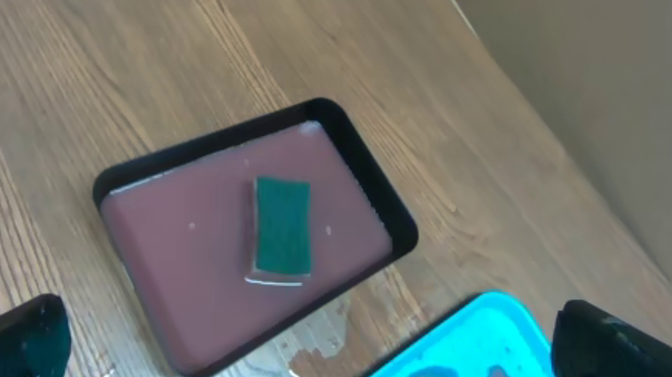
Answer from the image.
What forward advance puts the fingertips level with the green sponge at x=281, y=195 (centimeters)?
About 33.7 cm
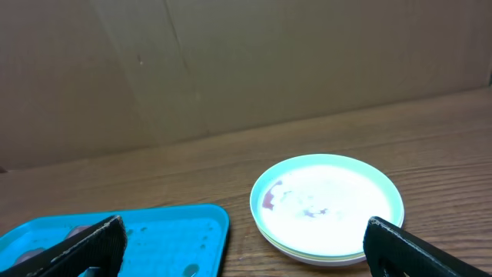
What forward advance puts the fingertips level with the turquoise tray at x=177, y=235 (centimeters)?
About 19.4 cm
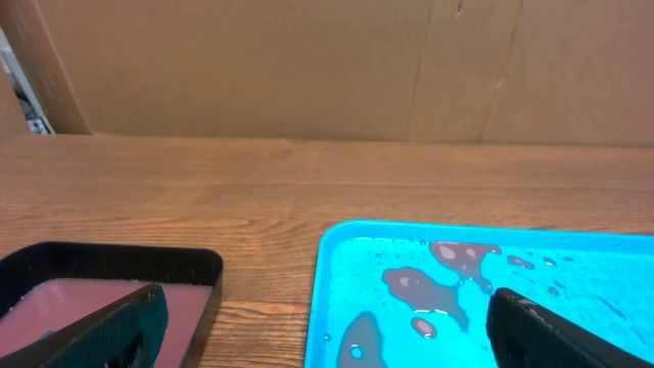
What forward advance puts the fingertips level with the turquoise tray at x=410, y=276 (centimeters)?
About 18.3 cm
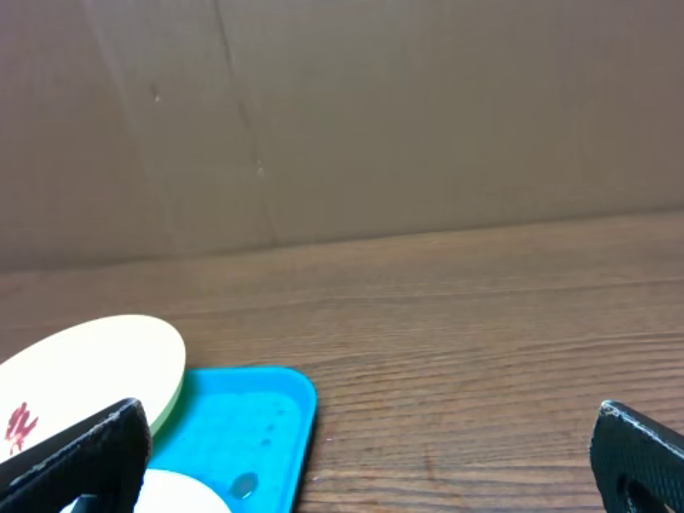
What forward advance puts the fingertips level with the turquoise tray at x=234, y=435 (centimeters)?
About 18.2 cm
